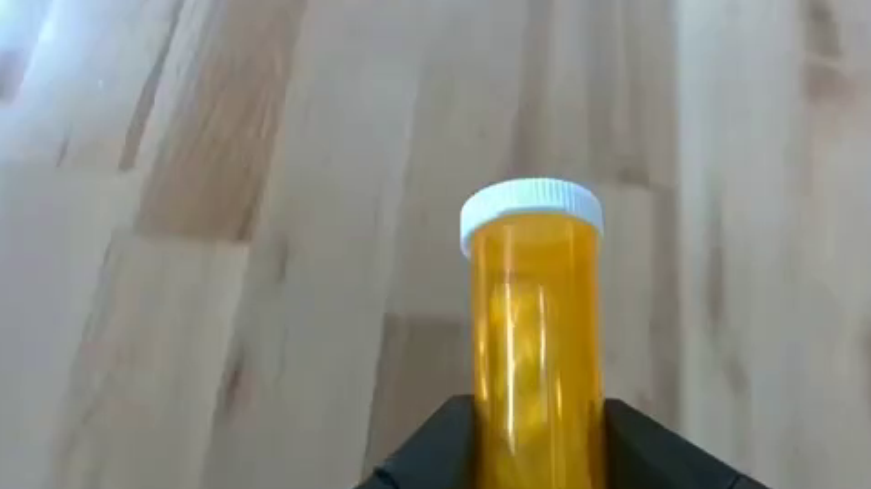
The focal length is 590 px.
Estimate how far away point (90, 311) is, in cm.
17.5
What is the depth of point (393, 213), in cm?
18.6
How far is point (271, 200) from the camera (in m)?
0.187
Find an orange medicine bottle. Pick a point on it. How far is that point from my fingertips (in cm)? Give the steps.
Where the fingertips would meet: pixel (547, 427), depth ~ 11.0 cm
Orange medicine bottle: pixel (531, 219), depth ~ 10.4 cm
Forward = object depth - fingertip depth = 10.4 - 11.0 = -0.6 cm
Right of the fingertips ~ -0.3 cm
Down from the fingertips ~ -3.8 cm
Total distance = sqrt(forward**2 + right**2 + down**2) = sqrt((-0.6)**2 + (-0.3)**2 + (-3.8)**2) = 3.9 cm
